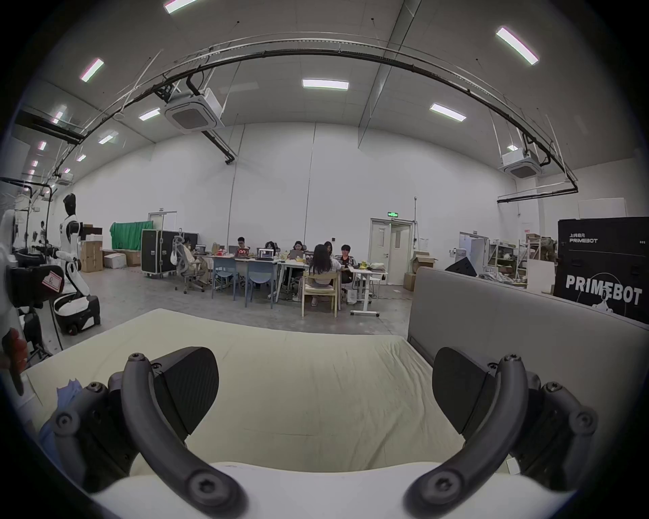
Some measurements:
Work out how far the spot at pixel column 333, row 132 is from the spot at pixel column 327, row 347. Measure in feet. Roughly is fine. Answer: 22
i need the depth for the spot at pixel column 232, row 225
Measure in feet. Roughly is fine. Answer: 19
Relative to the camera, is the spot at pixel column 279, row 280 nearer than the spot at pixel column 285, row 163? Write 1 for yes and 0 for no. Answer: 1
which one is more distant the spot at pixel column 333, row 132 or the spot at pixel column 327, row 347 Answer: spot at pixel column 333, row 132
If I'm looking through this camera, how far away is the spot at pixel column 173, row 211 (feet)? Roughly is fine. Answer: 19
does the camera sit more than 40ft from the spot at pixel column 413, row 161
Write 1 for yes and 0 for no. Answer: 0
